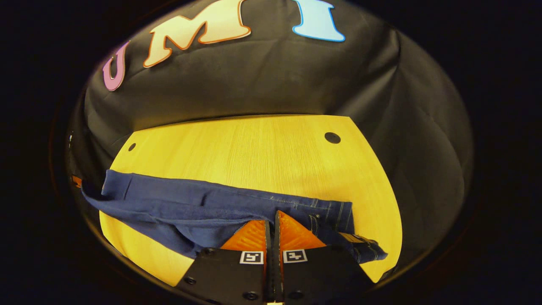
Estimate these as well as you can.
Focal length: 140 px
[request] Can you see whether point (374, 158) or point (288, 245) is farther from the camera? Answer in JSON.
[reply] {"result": "point (374, 158)"}
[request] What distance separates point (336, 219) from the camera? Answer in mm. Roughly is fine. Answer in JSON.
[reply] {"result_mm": 230}
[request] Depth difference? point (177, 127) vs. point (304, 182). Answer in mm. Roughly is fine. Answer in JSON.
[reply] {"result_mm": 159}
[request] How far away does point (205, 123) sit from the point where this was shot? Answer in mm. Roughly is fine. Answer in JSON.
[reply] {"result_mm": 501}
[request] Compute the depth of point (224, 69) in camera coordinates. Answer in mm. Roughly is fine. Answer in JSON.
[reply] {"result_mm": 322}
